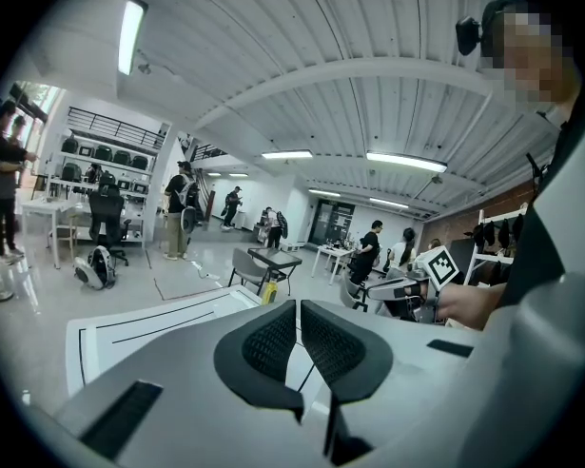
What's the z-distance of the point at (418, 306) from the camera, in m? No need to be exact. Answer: 0.22 m
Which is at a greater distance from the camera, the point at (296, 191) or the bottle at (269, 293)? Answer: the point at (296, 191)
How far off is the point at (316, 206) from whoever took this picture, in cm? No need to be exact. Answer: 542 cm
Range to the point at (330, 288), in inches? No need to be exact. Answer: 122 in
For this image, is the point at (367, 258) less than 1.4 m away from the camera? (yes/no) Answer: no
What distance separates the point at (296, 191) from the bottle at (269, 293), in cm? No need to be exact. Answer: 474 cm
